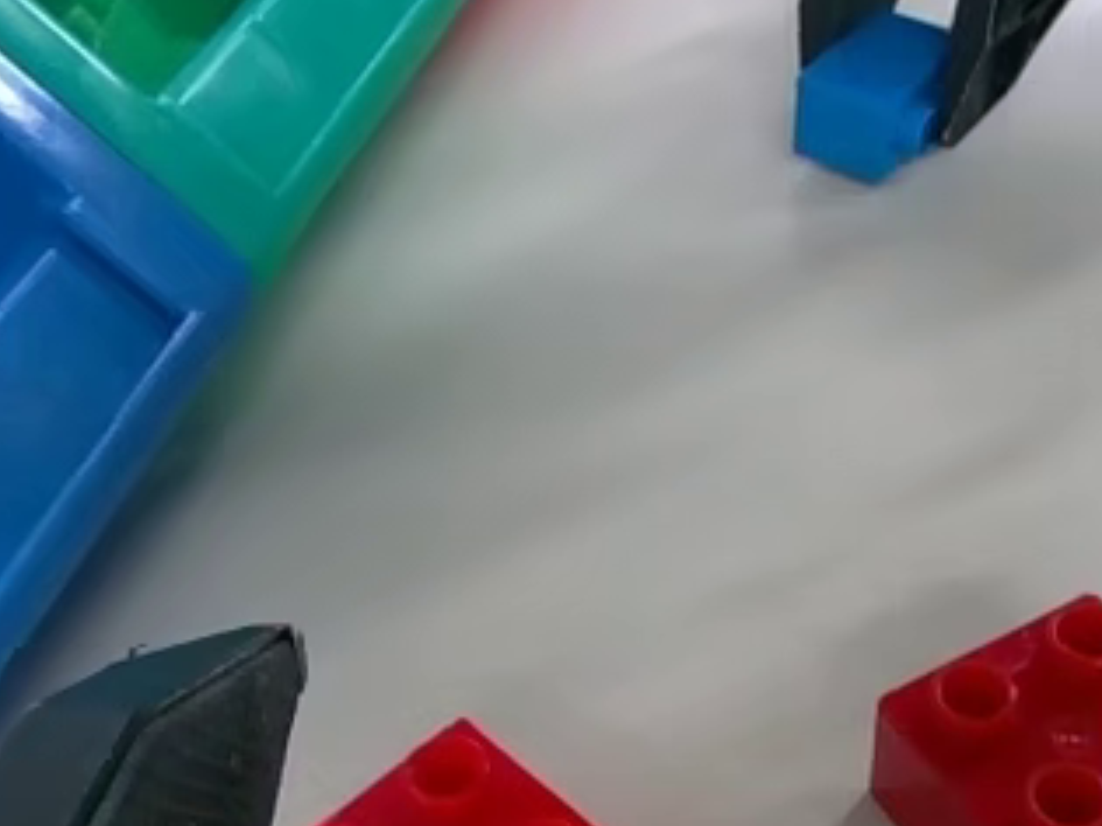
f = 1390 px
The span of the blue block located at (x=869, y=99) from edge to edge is 3 cm.
